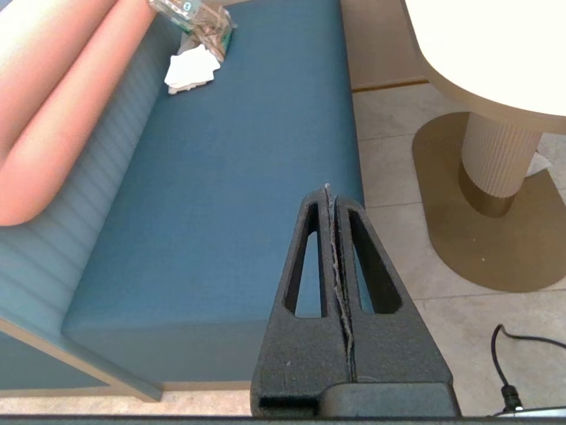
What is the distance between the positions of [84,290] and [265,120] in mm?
542

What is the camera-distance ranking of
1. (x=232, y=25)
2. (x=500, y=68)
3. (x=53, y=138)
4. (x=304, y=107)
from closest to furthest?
(x=500, y=68) < (x=53, y=138) < (x=304, y=107) < (x=232, y=25)

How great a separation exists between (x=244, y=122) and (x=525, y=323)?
0.81m

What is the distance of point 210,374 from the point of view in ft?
2.84

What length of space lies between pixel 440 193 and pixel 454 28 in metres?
0.74

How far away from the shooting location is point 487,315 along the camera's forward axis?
2.922 ft

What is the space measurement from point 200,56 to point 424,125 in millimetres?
772

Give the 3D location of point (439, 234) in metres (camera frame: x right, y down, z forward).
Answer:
(0.430, 0.060, 1.043)

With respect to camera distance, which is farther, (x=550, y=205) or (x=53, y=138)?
(x=550, y=205)

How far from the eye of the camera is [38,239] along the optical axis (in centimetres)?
70.0

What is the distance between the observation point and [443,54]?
0.43 m

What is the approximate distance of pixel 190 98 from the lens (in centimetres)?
107.7

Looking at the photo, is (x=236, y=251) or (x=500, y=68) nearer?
(x=500, y=68)

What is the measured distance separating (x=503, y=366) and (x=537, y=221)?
41.0 centimetres

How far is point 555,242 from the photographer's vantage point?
0.95 metres

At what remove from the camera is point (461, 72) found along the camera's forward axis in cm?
39.9

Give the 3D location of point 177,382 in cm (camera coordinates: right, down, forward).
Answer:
(-25.5, 41.0, 92.9)

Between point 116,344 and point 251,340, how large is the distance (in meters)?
0.28

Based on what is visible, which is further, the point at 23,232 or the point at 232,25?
the point at 232,25

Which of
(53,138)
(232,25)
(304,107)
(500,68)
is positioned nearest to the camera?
(500,68)

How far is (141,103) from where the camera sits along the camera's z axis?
1.05 metres

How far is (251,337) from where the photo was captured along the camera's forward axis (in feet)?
2.27

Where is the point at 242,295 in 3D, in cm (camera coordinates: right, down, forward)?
(-7.0, 14.2, 66.1)
